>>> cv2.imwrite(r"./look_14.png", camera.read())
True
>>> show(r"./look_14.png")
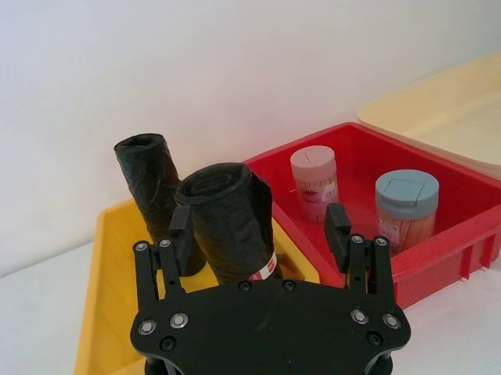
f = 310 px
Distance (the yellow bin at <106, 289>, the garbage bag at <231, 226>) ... 17 centimeters
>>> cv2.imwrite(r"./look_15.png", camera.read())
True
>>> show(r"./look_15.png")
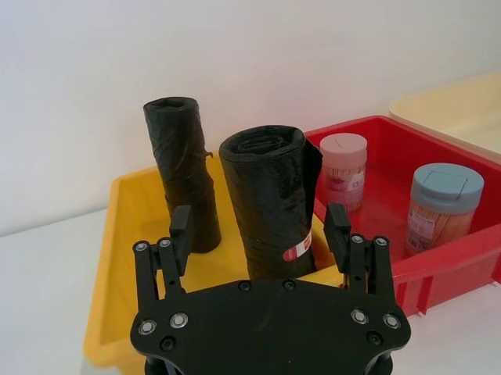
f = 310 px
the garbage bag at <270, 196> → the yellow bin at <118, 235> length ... 18 centimeters
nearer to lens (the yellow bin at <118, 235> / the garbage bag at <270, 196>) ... The garbage bag
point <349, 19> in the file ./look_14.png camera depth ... 46 centimeters
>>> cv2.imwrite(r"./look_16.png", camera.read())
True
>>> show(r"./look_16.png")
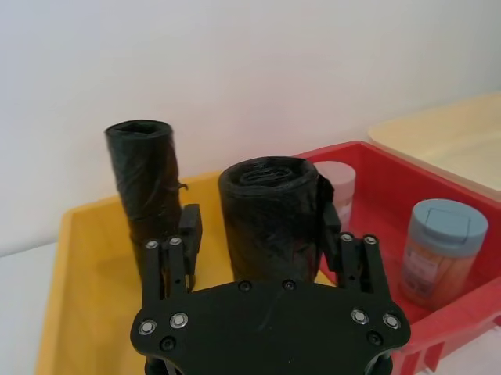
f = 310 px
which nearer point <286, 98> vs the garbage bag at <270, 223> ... The garbage bag at <270, 223>
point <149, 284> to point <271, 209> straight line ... 6 centimeters
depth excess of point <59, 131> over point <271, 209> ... 17 centimeters
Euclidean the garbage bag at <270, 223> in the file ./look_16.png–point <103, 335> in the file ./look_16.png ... 20 centimeters
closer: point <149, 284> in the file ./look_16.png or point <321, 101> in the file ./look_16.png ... Point <149, 284> in the file ./look_16.png
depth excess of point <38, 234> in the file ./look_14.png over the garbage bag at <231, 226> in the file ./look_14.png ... 22 centimeters
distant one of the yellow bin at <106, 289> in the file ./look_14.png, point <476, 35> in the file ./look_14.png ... Point <476, 35> in the file ./look_14.png
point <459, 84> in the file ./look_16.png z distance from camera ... 55 centimeters
